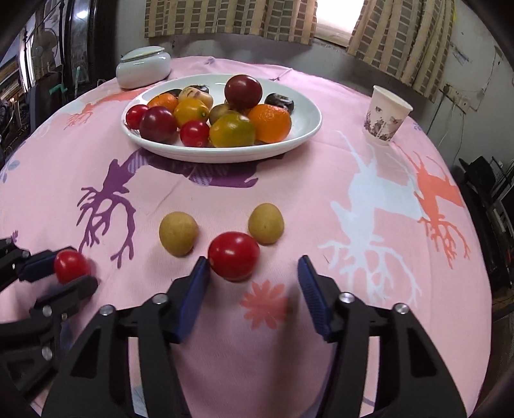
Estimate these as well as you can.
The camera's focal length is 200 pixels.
the red tomato at (x=233, y=253) to the paper cup at (x=388, y=111) dist = 287 millimetres
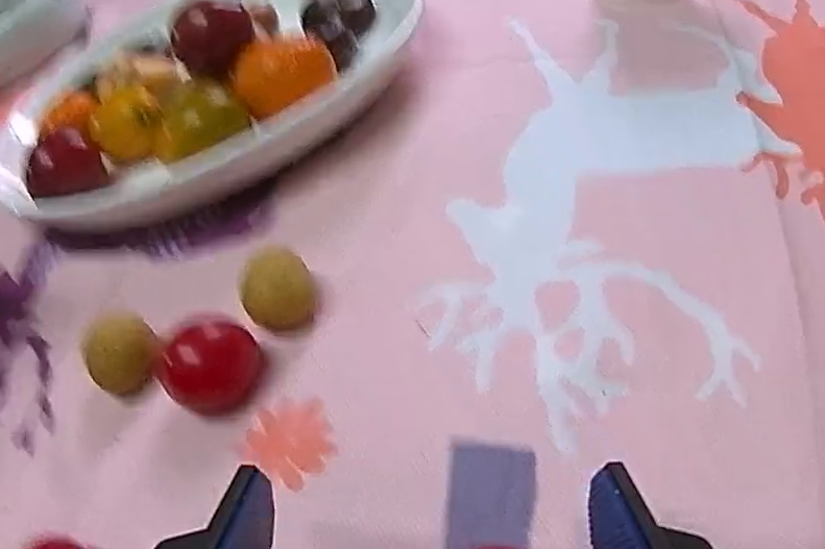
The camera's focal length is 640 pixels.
the white plate at (x=150, y=191) to the tan fruit at (x=277, y=290) dist = 74 millimetres
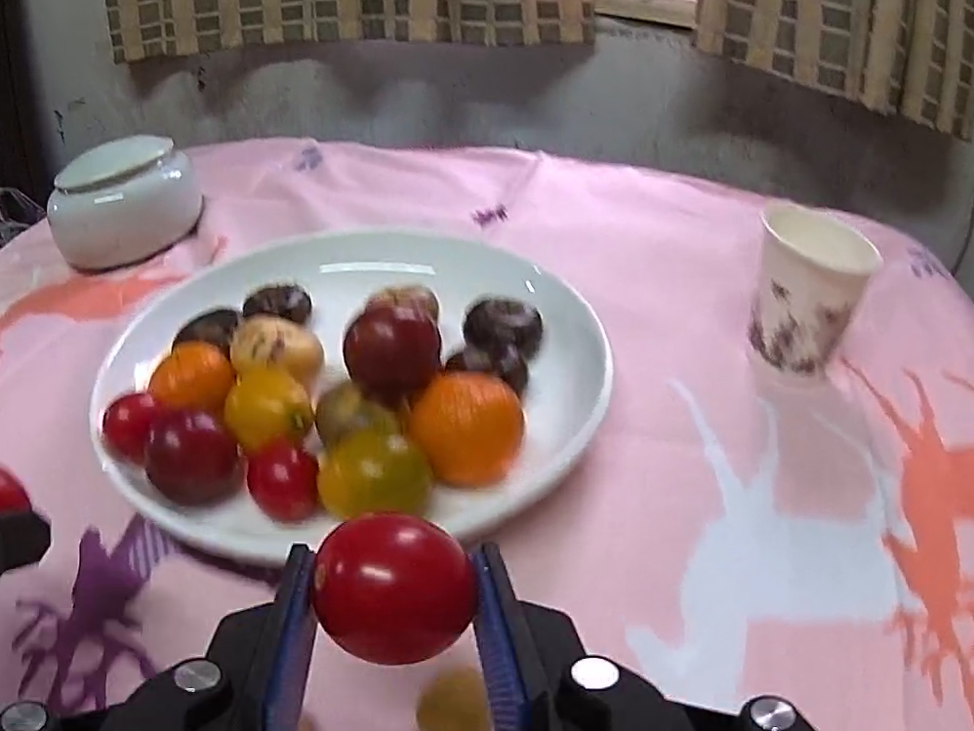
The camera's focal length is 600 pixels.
the white plate at (x=338, y=267) to the paper cup at (x=815, y=267) dist = 282 millimetres
